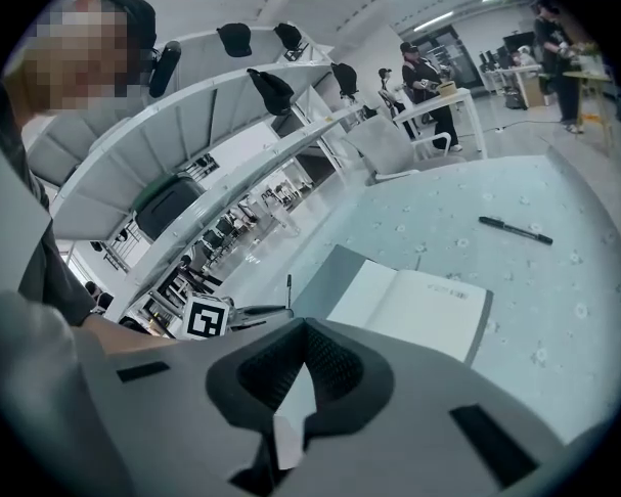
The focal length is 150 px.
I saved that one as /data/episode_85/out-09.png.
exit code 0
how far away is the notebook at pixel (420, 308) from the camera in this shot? 18.9 cm.
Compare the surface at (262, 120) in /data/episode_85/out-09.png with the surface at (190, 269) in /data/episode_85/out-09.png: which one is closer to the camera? The surface at (262, 120) in /data/episode_85/out-09.png.
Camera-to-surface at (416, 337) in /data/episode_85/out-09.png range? 16.6 cm.
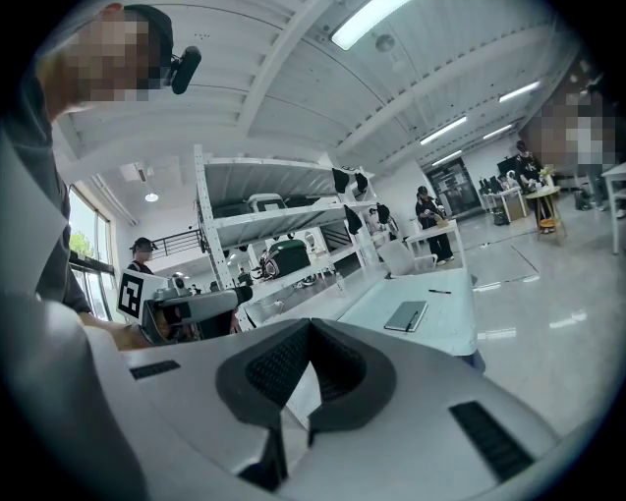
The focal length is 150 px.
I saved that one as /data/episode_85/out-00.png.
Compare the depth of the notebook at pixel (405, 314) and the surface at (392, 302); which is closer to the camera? The notebook at pixel (405, 314).
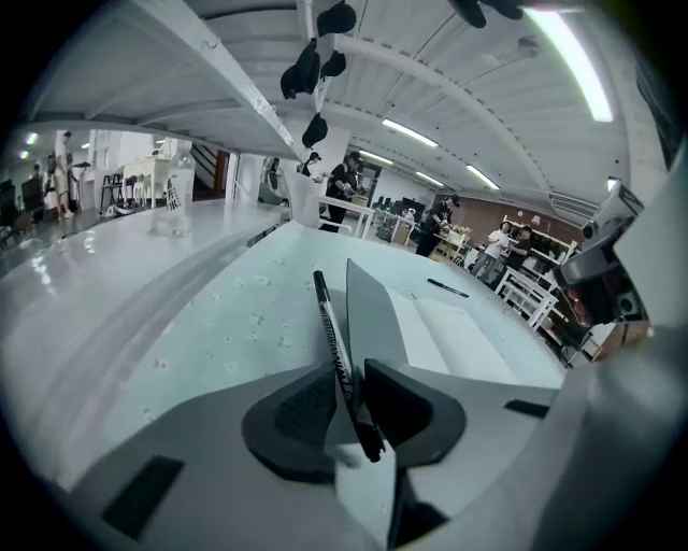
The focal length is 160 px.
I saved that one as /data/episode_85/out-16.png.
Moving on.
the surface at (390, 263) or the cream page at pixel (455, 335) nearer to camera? The cream page at pixel (455, 335).
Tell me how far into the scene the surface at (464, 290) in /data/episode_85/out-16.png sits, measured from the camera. 46.8 cm.
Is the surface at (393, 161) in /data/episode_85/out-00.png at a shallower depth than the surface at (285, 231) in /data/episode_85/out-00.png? Nope.
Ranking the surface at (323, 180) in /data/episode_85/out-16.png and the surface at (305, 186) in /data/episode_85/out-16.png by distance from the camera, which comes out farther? The surface at (323, 180) in /data/episode_85/out-16.png.
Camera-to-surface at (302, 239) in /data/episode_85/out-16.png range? 45.4 cm.
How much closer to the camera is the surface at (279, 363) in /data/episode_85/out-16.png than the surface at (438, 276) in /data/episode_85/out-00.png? 68.5 cm.
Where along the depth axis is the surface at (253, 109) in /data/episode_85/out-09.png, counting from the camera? 85.4 cm.
